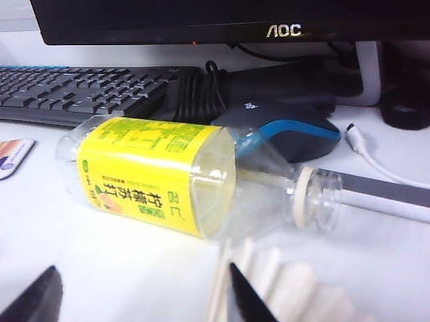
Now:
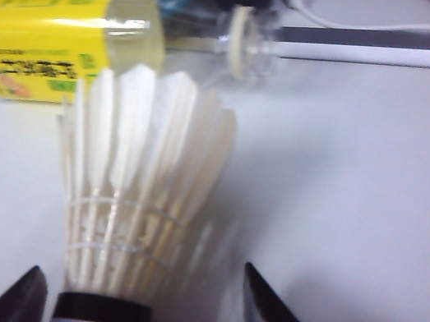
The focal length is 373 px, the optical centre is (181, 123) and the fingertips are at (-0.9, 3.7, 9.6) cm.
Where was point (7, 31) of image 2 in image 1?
[114, 164]
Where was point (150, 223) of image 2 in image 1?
out of view
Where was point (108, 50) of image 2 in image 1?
[191, 191]
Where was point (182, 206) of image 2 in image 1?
out of view
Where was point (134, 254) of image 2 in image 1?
out of view
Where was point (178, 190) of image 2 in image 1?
out of view
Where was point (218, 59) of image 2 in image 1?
[283, 206]
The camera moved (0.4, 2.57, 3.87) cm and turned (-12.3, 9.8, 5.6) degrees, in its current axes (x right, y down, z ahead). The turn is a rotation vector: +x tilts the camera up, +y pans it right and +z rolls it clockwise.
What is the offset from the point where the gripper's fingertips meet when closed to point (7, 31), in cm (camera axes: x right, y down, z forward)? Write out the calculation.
Match in image 1: (114, 164)
Lens distortion: small
With the camera's turn undone = (114, 164) rotated by (12.3, -9.8, -5.6) degrees = (46, 93)
Shift in y = 93 - 31 = 62 px
Pixels from centre = 93 - 123 = -30 px
Depth = (focal length * move down - pixels from centre * move ahead) / shift = (373 * 2.57 - (-30) * 3.87) / 62 = (958.61 - (-116.1)) / 62 = 1074.71 / 62 = 17.3 cm
Right of the camera = (x - centre x) * depth / focal length = (7 - 181) * 17.3 / 373 = -8.1 cm
Down from the camera = (y - centre y) * depth / focal length = (31 - 123) * 17.3 / 373 = -4.3 cm
Offset = (right, down, depth) - fingertips = (-8.1, -4.3, 17.3) - (-0.9, 3.7, 9.6) = (-7.2, -8.0, 7.7) cm
Between the fingers? no
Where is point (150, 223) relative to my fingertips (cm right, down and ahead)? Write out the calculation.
Match in image 1: out of view, so can't triangulate
Depth by eye: about 9.8 cm
Right of the camera = (x - centre x) * depth / focal length = (150 - 181) * 9.8 / 373 = -0.8 cm
Down from the camera = (y - centre y) * depth / focal length = (223 - 123) * 9.8 / 373 = 2.6 cm
Offset = (right, down, depth) - fingertips = (-0.8, 2.6, 9.8) - (-0.9, 3.7, 9.6) = (0.1, -1.1, 0.2) cm
Between the fingers? maybe
